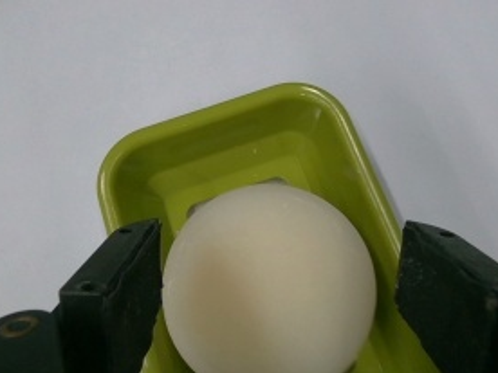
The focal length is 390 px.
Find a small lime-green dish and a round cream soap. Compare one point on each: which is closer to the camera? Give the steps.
Small lime-green dish: pixel (221, 152), depth ≈ 15.4 cm
Round cream soap: pixel (269, 291), depth ≈ 11.0 cm
Compare the depths: 11.0 < 15.4
Closer to the camera: round cream soap
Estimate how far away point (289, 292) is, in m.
0.11
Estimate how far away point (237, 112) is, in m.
0.14
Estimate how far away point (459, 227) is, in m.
0.16
